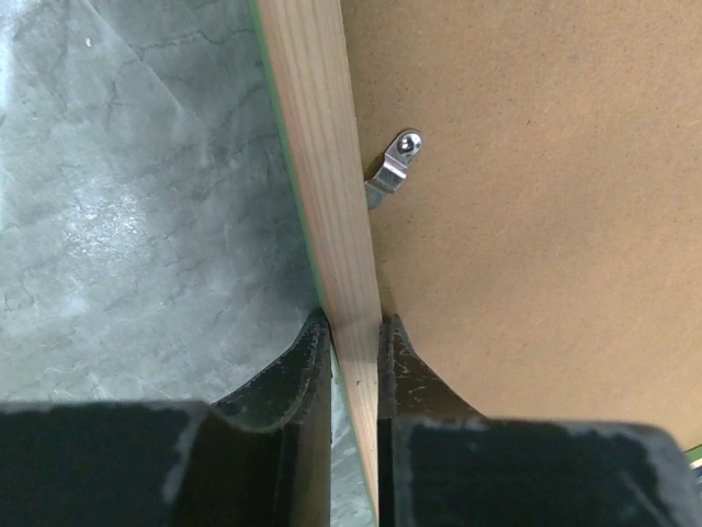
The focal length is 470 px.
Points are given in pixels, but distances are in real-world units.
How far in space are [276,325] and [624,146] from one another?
119 mm

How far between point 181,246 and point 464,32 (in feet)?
0.28

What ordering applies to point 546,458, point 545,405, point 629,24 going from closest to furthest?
point 546,458 < point 629,24 < point 545,405

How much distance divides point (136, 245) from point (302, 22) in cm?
6.9

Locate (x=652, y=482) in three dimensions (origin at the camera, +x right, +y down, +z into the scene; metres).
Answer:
(0.020, 0.015, 0.030)

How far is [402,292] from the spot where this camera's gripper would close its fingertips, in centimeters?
1.5

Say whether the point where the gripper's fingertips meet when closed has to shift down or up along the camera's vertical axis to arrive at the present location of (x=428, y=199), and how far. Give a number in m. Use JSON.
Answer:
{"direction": "up", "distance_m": 0.036}

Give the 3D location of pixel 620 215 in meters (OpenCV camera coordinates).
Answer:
(0.091, -0.016, 0.153)

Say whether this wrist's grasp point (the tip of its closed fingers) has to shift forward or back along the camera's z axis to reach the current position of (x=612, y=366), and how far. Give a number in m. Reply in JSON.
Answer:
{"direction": "forward", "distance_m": 0.066}

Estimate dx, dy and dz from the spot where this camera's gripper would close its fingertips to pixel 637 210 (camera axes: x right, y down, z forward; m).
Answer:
(0.093, -0.036, 0.004)

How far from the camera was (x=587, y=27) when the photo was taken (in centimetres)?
10.9

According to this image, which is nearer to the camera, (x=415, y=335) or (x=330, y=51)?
(x=330, y=51)

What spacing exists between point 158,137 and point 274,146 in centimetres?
2.6

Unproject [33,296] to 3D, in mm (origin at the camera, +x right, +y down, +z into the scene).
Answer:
(-79, 8, 122)

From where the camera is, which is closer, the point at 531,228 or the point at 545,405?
the point at 531,228

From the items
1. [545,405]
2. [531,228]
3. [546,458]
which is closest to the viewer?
[546,458]

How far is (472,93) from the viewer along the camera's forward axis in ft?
0.37

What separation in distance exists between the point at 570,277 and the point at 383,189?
87 mm

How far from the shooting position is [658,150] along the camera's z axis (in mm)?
140

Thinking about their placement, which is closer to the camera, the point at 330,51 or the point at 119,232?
the point at 330,51

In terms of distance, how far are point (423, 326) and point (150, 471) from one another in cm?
13.4

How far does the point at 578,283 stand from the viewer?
0.17m

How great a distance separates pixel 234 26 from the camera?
99mm

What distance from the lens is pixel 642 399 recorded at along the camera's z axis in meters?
0.25

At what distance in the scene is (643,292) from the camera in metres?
0.18

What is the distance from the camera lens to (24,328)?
0.414 feet

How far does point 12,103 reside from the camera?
0.317 feet
